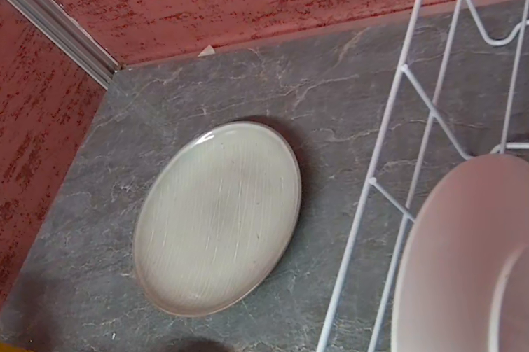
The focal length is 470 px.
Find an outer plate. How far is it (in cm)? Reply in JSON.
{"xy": [221, 203], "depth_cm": 50.2}
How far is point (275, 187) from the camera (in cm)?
47.0
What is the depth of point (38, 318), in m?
0.596
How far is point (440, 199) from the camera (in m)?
0.215
